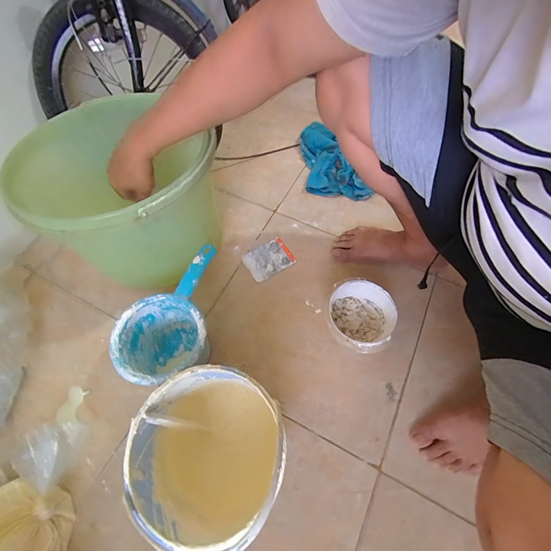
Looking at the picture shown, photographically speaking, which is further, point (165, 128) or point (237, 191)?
point (237, 191)

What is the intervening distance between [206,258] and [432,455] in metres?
0.50

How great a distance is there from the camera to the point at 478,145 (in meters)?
0.26

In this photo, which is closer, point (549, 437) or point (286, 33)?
point (549, 437)

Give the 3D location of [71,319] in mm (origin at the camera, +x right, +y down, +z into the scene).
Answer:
(-416, 90, 583)

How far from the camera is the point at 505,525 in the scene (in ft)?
0.71

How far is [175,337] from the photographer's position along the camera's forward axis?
0.57 meters

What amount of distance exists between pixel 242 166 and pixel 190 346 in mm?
507

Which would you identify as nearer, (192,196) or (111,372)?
(192,196)

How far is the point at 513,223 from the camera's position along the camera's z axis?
269mm

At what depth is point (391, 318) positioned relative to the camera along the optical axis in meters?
0.51

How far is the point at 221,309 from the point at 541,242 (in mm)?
503

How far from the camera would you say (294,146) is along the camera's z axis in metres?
0.84

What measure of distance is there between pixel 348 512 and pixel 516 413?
0.32 metres

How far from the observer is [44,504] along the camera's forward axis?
1.379ft

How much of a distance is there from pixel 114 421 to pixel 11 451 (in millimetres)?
179

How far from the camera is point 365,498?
1.476 ft

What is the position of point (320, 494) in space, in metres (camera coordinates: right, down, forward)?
(0.070, 0.344, 0.450)

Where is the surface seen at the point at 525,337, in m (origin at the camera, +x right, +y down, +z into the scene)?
(0.395, 0.098, 0.453)

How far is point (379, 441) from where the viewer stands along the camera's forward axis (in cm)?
48.5

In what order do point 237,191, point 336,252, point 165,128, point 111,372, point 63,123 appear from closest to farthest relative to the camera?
1. point 165,128
2. point 63,123
3. point 111,372
4. point 336,252
5. point 237,191

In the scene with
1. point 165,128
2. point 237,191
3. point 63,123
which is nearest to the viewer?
point 165,128

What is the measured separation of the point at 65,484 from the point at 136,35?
804mm
